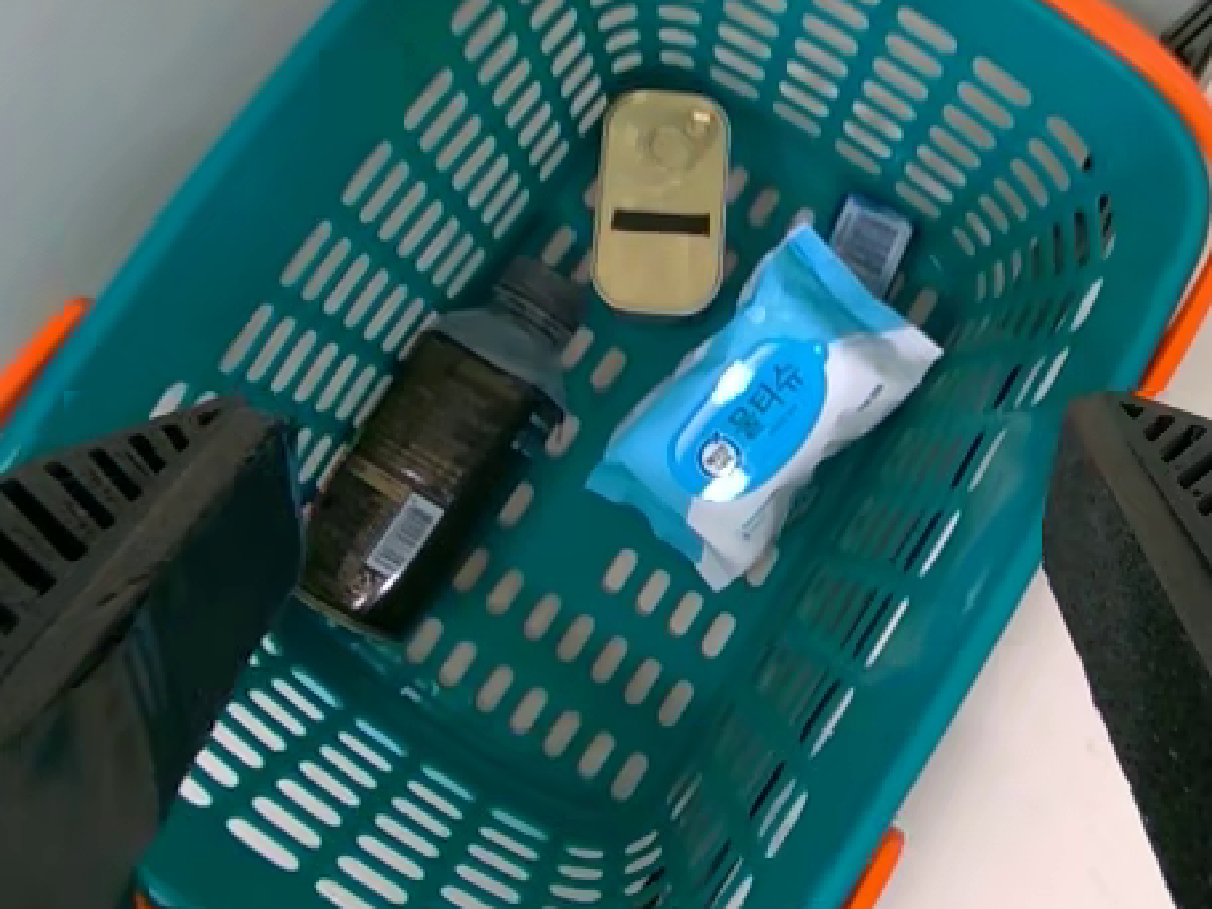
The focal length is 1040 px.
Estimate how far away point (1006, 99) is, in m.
0.386
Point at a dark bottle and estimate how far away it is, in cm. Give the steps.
Pixel: (474, 389)
Edge pixels: (339, 618), (555, 274)
Apparent size = sqrt((555 - 339)^2 + (618 - 274)^2) = 406 px
True size ≈ 16.2 cm
Depth = focal length * true size / apparent size = 1040 * 16.2 / 406 = 41.5 cm
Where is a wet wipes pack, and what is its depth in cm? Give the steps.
Pixel: (811, 362)
Edge pixels: (654, 529), (868, 292)
Apparent size = sqrt((868 - 654)^2 + (529 - 292)^2) = 319 px
True size ≈ 14.0 cm
Depth = focal length * true size / apparent size = 1040 * 14.0 / 319 = 45.6 cm
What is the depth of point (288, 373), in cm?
37.0
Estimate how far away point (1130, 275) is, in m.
0.329
